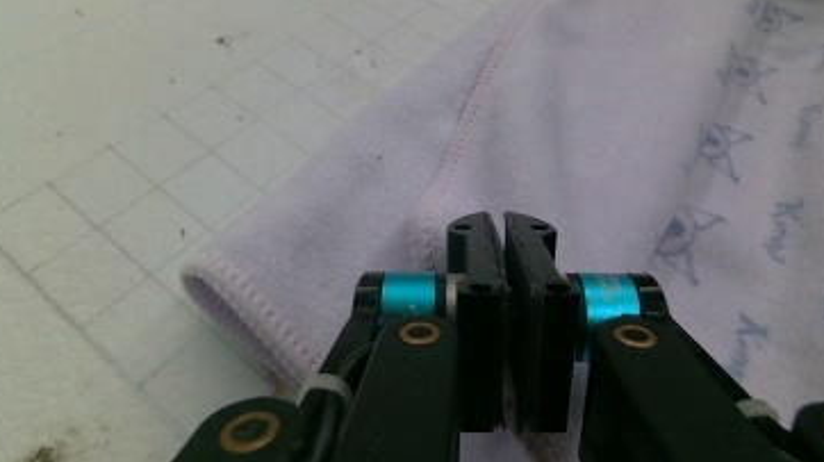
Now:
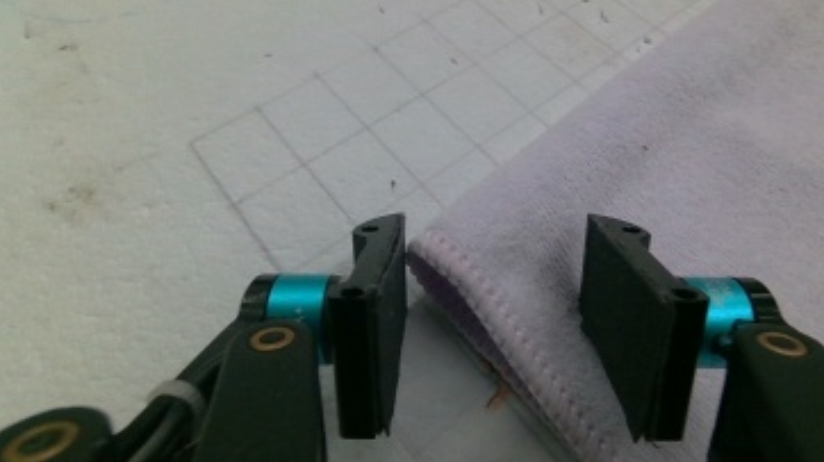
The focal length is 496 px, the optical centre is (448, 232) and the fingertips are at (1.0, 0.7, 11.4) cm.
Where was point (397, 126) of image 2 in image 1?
[186, 182]
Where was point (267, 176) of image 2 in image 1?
[60, 243]
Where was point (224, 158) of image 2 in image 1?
[14, 233]
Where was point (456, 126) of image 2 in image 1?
[241, 174]
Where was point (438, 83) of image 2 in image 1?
[225, 139]
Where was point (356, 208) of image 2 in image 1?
[148, 258]
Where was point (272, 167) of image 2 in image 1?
[65, 234]
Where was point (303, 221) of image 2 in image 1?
[97, 278]
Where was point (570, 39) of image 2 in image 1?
[343, 87]
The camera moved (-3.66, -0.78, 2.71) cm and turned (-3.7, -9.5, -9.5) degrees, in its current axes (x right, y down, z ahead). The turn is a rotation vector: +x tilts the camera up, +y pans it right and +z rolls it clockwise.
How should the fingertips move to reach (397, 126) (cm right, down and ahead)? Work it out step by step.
Same point in image 1: (186, 182)
Lens distortion: small
Without the rotation = (186, 182) rotated by (3.7, 9.5, 9.5) degrees = (294, 120)
Disparity in x = 294 − 397 = -103 px
Pixels from centre = 294 − 448 = -154 px
Depth = (focal length × move right − pixels from centre × move ahead) / disparity = (496 × (-3.66) − (-154) × 2.71) / (-103) = (-1815.36 − (-417.34)) / (-103) = -1398.02 / (-103) = 13.6 cm
Right of the camera = (x − centre x) × depth / focal length = (397 − 448) × 13.6 / 496 = -1.4 cm
Down from the camera = (y − centre y) × depth / focal length = (126 − 232) × 13.6 / 496 = -2.9 cm
From the fingertips = (right, down, depth) − fingertips = (-1.4, -2.9, 13.6) − (1.0, 0.7, 11.4) = (-2.4, -3.6, 2.2) cm
Would closing now pinch that exact spot? no
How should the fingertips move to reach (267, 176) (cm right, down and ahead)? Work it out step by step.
Same point in image 1: (60, 243)
Lens distortion: small
Without the rotation = (60, 243) rotated by (3.7, 9.5, 9.5) degrees = (182, 160)
Disparity in x = 182 − 267 = -85 px
Pixels from centre = 182 − 448 = -266 px
Depth = (focal length × move right − pixels from centre × move ahead) / disparity = (496 × (-3.66) − (-266) × 2.71) / (-85) = (-1815.36 − (-720.86)) / (-85) = -1094.5 / (-85) = 12.9 cm
Right of the camera = (x − centre x) × depth / focal length = (267 − 448) × 12.9 / 496 = -4.7 cm
Down from the camera = (y − centre y) × depth / focal length = (176 − 232) × 12.9 / 496 = -1.5 cm
From the fingertips = (right, down, depth) − fingertips = (-4.7, -1.5, 12.9) − (1.0, 0.7, 11.4) = (-5.7, -2.2, 1.5) cm
Would closing now pinch that exact spot? no
